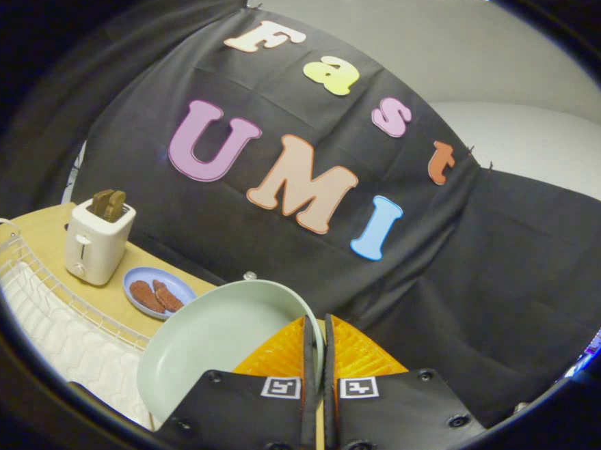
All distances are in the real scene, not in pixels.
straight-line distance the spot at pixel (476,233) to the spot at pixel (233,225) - 122.1 centimeters.
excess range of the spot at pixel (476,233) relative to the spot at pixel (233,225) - 15.9 centimeters.
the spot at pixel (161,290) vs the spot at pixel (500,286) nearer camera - The spot at pixel (161,290).
